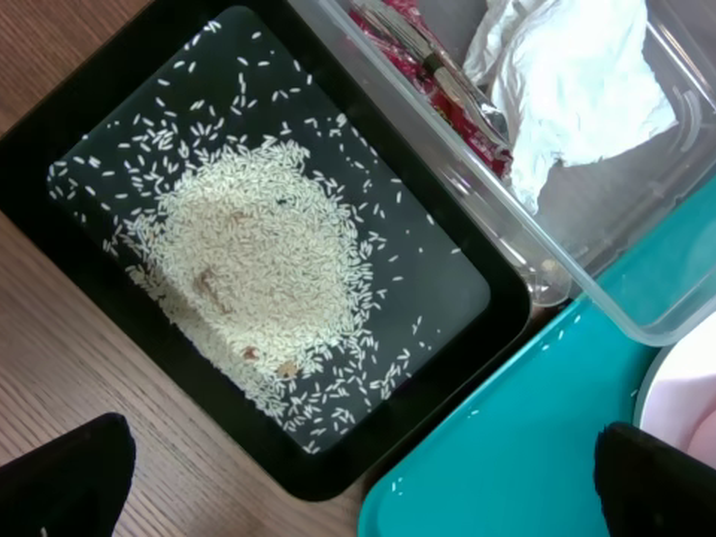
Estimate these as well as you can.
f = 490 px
How much do the fingers need to go left or right to get in line with the black tray located at (313,476)? (in m)
left 0.034 m
From the tips of the fingers, how far forward along the approach axis is the black tray located at (313,476)? (in m)
0.150 m
